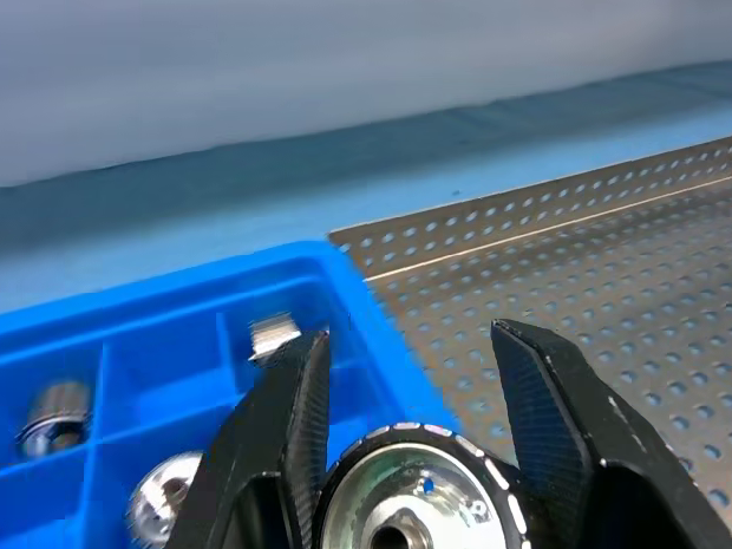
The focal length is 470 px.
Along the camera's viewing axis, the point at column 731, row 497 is 18.6 centimetres out.
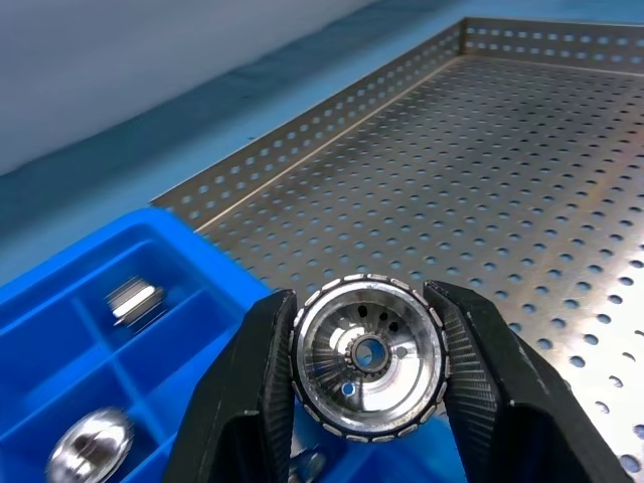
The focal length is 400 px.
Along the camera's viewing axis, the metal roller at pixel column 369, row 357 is 9.7 centimetres out.
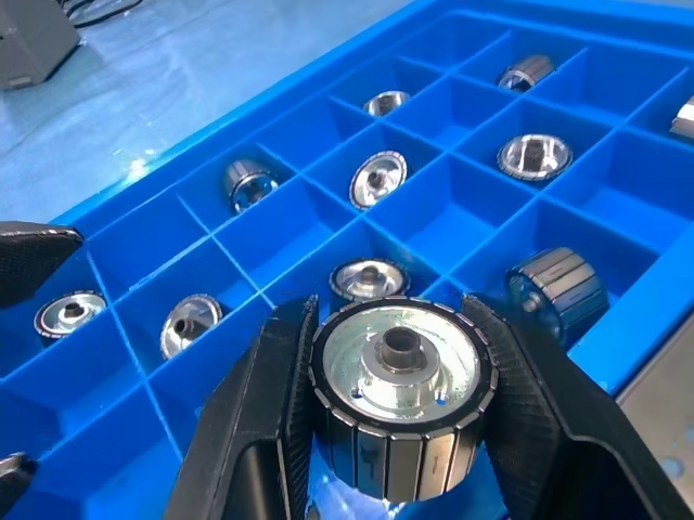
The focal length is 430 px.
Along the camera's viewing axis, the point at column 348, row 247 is 19.1 centimetres out.
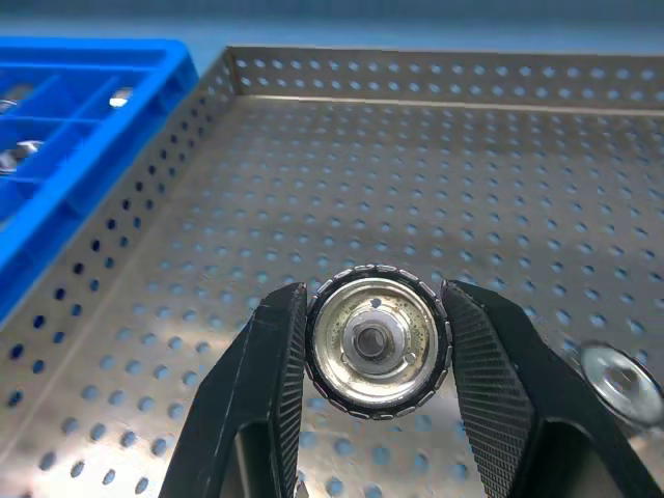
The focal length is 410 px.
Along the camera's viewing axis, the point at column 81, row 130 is 26.7 centimetres out.
